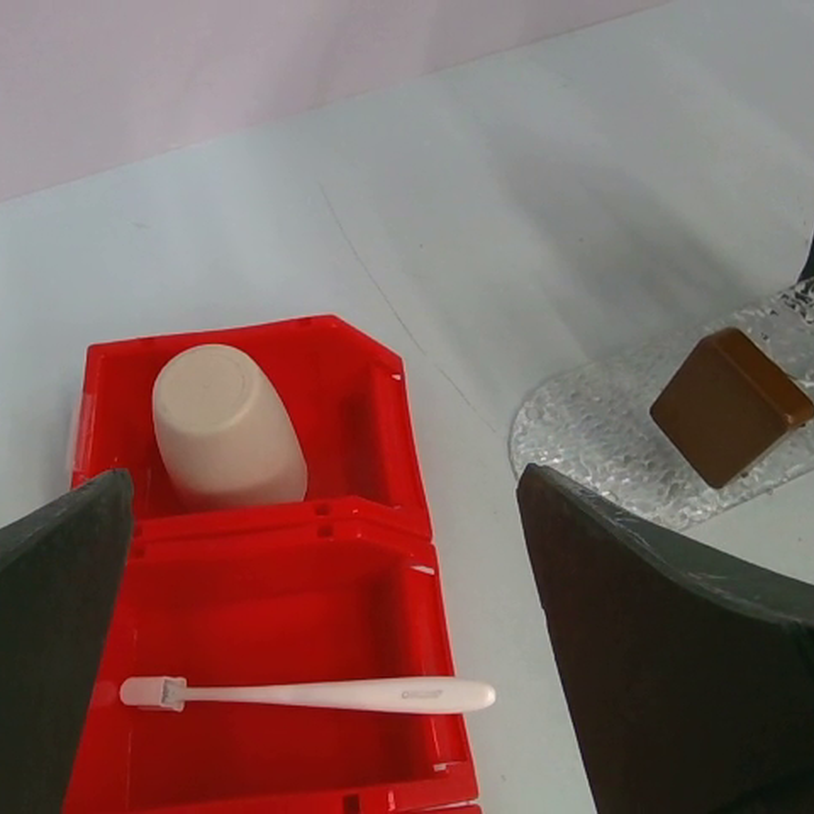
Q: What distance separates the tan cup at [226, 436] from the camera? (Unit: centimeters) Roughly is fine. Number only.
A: 33
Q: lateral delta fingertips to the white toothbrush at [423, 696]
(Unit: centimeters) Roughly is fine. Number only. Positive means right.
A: 4
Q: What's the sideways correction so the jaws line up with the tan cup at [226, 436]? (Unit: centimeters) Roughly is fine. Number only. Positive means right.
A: -5
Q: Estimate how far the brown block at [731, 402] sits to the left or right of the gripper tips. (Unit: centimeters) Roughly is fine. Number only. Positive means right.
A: 21
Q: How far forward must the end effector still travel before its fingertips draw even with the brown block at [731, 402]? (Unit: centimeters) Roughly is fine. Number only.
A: 14
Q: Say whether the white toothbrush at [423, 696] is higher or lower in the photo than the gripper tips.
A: lower
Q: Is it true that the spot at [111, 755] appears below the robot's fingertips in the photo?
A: yes
